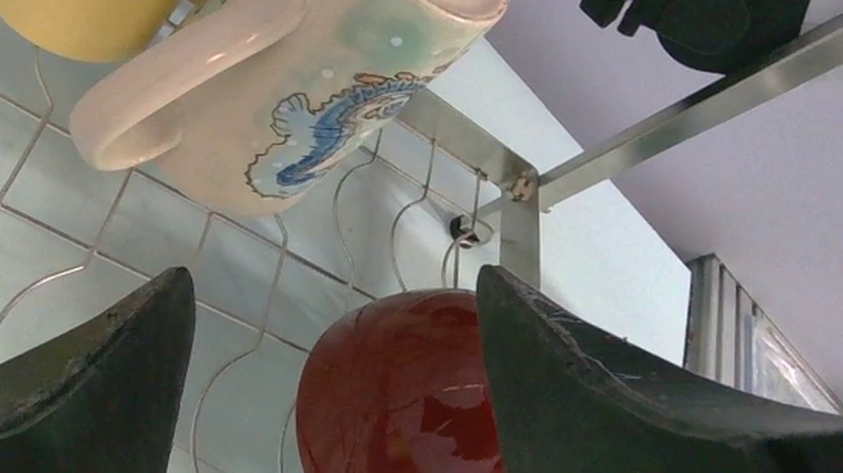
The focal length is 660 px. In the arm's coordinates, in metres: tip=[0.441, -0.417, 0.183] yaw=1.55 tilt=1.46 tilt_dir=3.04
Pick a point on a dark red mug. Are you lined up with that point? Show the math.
Dark red mug: pixel (397, 438)
Where the gripper would land if lowered vertically: (101, 424)
Offset right in the picture ≈ 0.083 m
Offset up in the picture ≈ -0.011 m
Picture right, in the arm's axes = (cos(yaw), sin(yaw)) = (cos(1.55), sin(1.55)) = (0.021, 1.000)
Picture up, in the arm's axes = (-sin(yaw), cos(yaw)) = (-1.000, 0.021)
Move = offset right * picture right + offset up * picture up = 0.083 * (0.021, 1.000) + (-0.011) * (-1.000, 0.021) = (0.013, 0.083) m
Goal = tip + move = (0.441, -0.417) + (0.013, 0.083) = (0.454, -0.334) m
Distance to move = sqrt(0.013^2 + 0.083^2) = 0.084 m
Lined up (within 0.02 m)? 0.084 >= 0.02, so no
